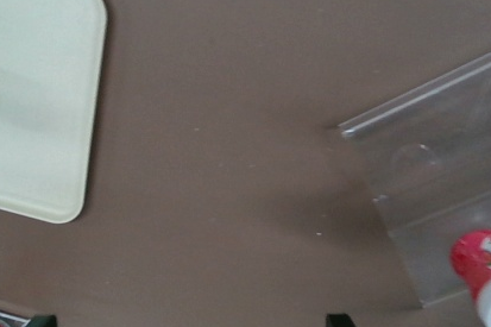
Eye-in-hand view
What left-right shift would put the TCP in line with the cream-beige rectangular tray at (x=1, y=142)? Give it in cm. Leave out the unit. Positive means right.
-23.9
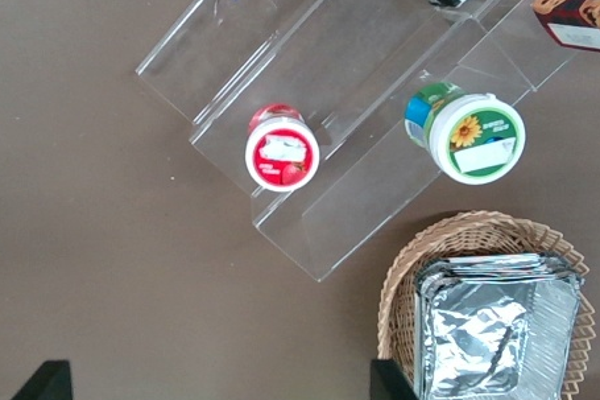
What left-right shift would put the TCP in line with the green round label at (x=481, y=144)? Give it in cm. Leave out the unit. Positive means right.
14.7
